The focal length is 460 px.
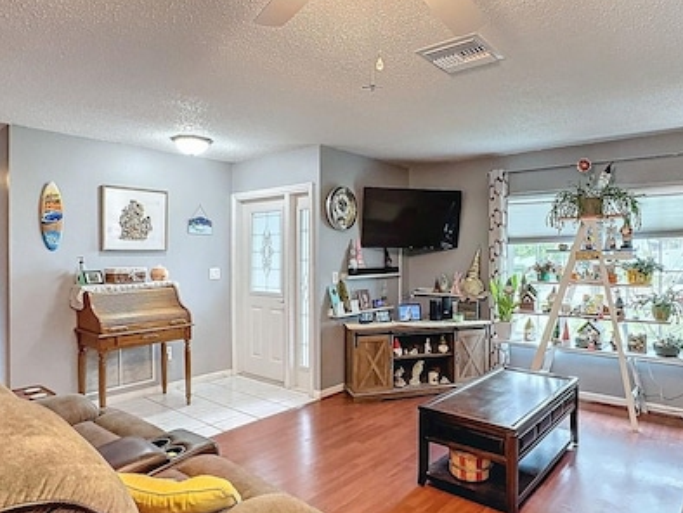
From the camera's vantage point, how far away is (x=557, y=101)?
3.05m

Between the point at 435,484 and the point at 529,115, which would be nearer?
the point at 435,484

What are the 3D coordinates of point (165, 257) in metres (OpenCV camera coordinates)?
(-1.78, 0.01, 5.02)

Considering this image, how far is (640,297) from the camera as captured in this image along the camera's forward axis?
4.06 metres

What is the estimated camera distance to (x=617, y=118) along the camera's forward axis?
3387mm

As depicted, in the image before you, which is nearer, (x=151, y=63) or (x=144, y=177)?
(x=151, y=63)

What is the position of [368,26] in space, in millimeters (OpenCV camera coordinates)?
(139, -1068, 2146)

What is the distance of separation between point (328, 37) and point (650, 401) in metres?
4.07

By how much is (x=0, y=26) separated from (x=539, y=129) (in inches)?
139

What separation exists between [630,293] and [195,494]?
418 centimetres

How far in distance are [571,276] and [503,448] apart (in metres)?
1.95

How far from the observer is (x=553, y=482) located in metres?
2.74

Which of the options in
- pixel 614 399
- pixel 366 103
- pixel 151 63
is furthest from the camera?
pixel 614 399

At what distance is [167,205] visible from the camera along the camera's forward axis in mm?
5021

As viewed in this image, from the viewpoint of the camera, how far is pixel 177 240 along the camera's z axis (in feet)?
16.8

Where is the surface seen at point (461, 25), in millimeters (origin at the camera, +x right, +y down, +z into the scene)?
(439, -827, 1612)

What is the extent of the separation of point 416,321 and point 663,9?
354cm

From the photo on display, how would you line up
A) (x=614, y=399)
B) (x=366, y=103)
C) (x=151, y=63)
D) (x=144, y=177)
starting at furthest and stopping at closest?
1. (x=144, y=177)
2. (x=614, y=399)
3. (x=366, y=103)
4. (x=151, y=63)

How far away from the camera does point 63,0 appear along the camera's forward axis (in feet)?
6.66

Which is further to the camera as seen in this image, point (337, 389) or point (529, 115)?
point (337, 389)

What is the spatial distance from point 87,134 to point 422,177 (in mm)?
3428

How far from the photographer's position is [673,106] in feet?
10.0

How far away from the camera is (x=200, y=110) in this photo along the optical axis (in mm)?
3466
